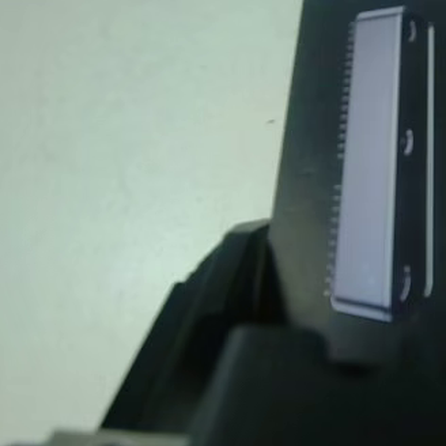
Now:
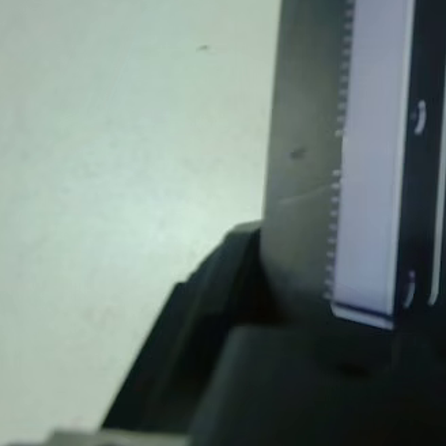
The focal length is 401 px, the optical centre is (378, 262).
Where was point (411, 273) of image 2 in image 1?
[406, 268]
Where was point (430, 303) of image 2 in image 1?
[425, 295]
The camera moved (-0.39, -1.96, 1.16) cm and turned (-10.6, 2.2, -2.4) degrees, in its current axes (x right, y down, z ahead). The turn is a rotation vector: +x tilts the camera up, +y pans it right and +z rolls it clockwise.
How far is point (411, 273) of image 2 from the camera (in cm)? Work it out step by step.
Same point in image 1: (406, 268)
Lens distortion: small
Corrected for the turn = (406, 268) rotated by (10.6, -2.2, 2.4) degrees = (392, 194)
Disparity in y = 194 - 273 = -79 px
Pixels from centre = 194 - 262 = -68 px
Depth = (focal length * move down - pixels from centre * move ahead) / disparity = (401 * (-1.96) - (-68) * 1.16) / (-79) = (-785.96 - (-78.88)) / (-79) = -707.08 / (-79) = 9.0 cm
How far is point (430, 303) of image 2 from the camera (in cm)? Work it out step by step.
Same point in image 1: (425, 295)
Lens distortion: small
Corrected for the turn = (425, 295) rotated by (10.6, -2.2, 2.4) degrees = (410, 222)
Disparity in y = 222 - 303 = -81 px
Pixels from centre = 222 - 262 = -40 px
Depth = (focal length * move down - pixels from centre * move ahead) / disparity = (401 * (-1.96) - (-40) * 1.16) / (-81) = (-785.96 - (-46.4)) / (-81) = -739.56 / (-81) = 9.1 cm
